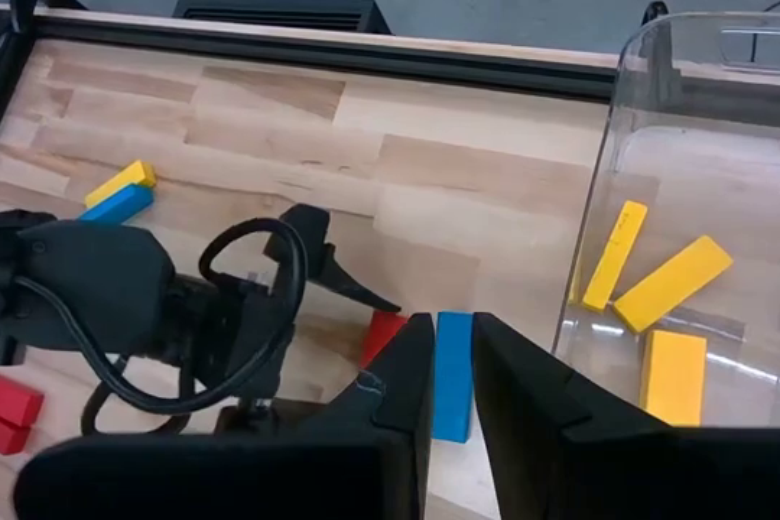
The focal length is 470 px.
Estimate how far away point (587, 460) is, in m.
0.053
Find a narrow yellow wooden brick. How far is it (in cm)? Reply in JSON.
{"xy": [673, 356], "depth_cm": 28.3}
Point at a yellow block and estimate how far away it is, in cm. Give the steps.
Location: (694, 267)
Edges: (622, 320), (720, 248)
Apparent span = sqrt((720 - 622)^2 + (320 - 248)^2) = 122 px
Physical span ≈ 7.8 cm
Distance from the camera = focal length * physical span / apparent span = 470 * 7.8 / 122 = 30.0 cm
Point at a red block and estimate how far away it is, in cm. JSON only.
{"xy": [12, 402], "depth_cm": 45.0}
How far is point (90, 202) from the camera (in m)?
0.472
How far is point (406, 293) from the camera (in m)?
0.376
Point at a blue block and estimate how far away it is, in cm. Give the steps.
Location: (455, 322)
Edges: (451, 439), (455, 312)
Apparent span = sqrt((455 - 451)^2 + (439 - 312)^2) = 127 px
Physical span ≈ 8.9 cm
Distance from the camera = focal length * physical span / apparent span = 470 * 8.9 / 127 = 32.9 cm
